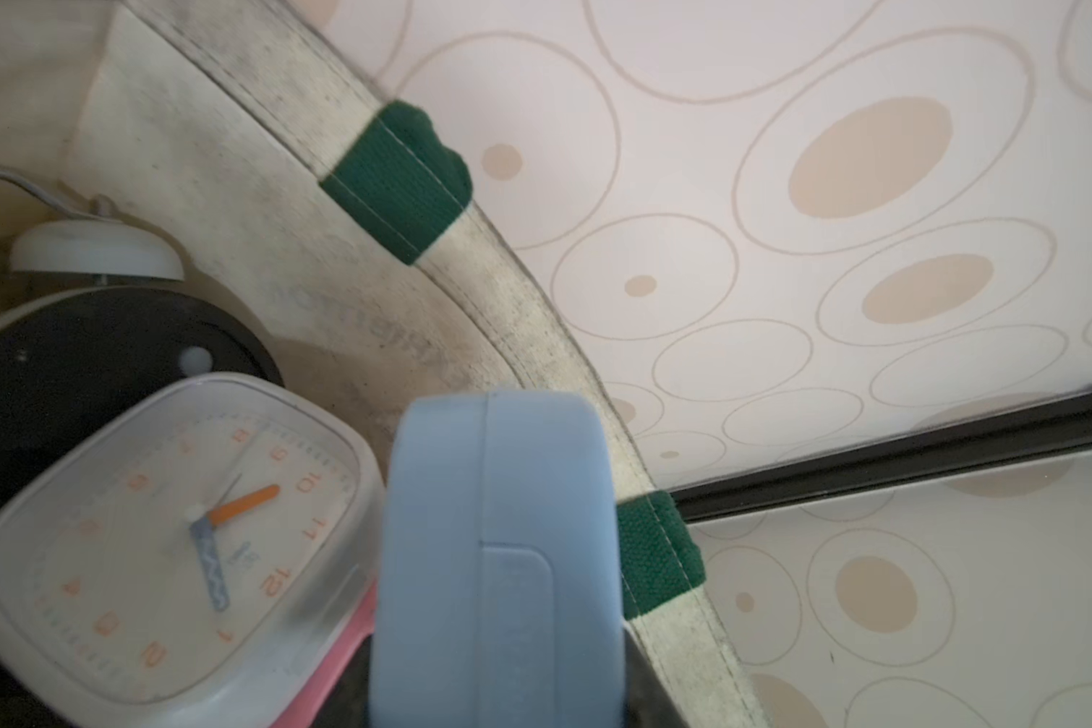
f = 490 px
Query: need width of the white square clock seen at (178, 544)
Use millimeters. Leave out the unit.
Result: 94
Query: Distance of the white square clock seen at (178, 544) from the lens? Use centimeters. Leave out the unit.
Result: 13.4
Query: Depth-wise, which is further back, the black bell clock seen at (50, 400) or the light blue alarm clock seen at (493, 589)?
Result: black bell clock
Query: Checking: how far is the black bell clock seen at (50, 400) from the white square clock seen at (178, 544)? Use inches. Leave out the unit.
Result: 2.3
